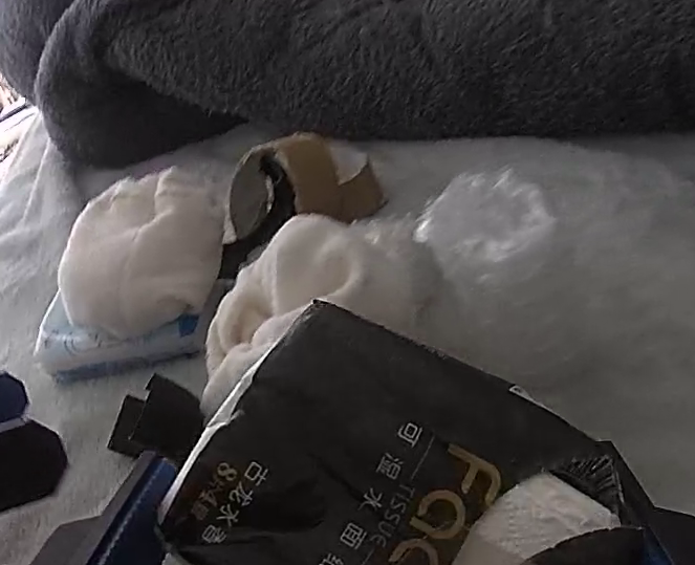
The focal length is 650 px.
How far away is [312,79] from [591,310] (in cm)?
18.8

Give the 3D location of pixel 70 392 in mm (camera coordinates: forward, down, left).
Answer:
(236, 43, 110)

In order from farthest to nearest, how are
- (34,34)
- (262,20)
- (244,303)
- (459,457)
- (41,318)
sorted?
(34,34), (262,20), (41,318), (244,303), (459,457)

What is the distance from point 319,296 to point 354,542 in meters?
0.076

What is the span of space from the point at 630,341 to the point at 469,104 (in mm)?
151

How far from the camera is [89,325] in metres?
0.228

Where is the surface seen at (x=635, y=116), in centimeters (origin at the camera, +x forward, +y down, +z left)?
(25.5, -7.2, -12.5)

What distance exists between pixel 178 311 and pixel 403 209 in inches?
4.16

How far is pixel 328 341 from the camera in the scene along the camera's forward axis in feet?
0.369

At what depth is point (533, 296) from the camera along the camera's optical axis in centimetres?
14.9

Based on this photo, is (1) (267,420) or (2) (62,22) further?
(2) (62,22)

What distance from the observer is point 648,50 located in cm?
23.3

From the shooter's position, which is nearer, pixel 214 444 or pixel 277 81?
pixel 214 444

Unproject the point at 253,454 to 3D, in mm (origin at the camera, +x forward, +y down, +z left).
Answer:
(105, 29, 16)

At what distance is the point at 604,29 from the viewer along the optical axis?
239mm

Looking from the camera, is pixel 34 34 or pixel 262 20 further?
pixel 34 34

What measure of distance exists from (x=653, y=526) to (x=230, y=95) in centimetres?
30.1

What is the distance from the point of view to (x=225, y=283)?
250mm

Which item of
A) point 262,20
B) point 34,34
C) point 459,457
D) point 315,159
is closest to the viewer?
point 459,457

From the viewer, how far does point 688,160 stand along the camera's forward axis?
9.39 inches

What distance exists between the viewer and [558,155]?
0.883ft

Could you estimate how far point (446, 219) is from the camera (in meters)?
0.154

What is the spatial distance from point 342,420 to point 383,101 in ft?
0.746
